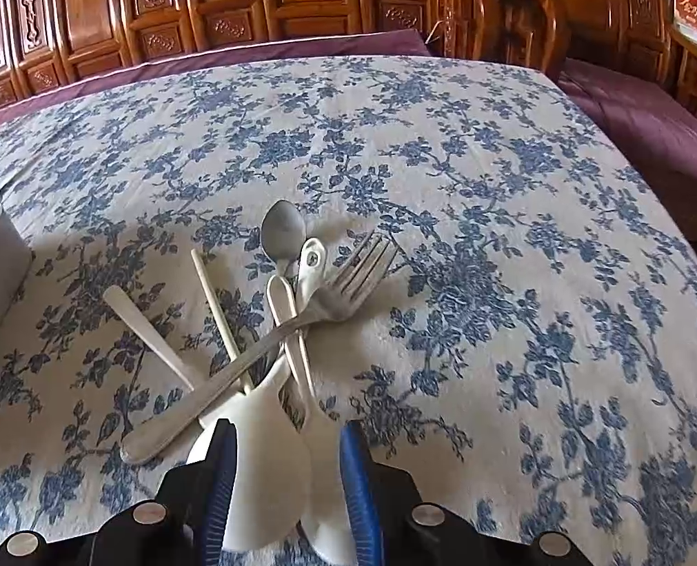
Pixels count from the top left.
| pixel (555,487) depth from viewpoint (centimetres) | 16.0 |
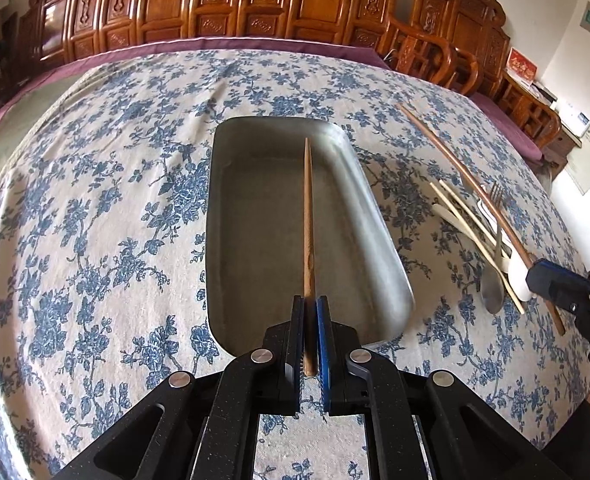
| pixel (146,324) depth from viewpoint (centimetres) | 16.6 |
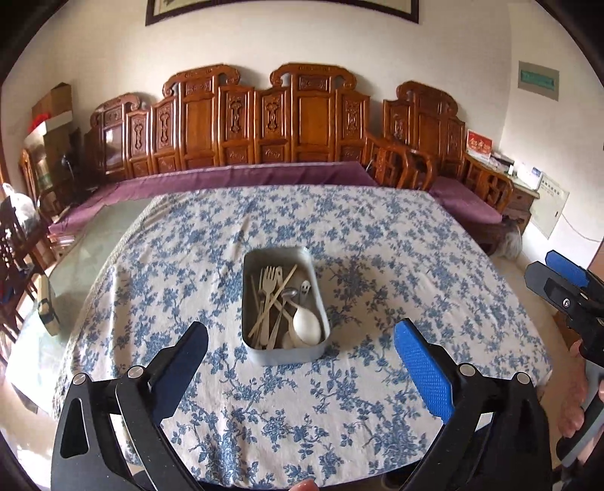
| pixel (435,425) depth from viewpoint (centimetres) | 22.8 |
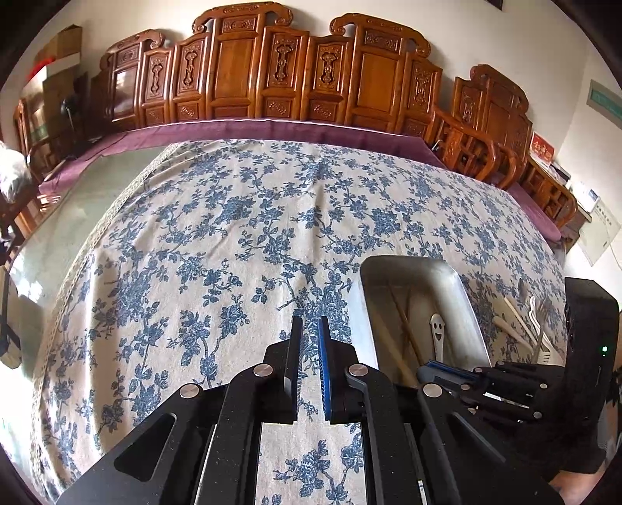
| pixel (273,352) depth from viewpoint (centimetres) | 9.3 |
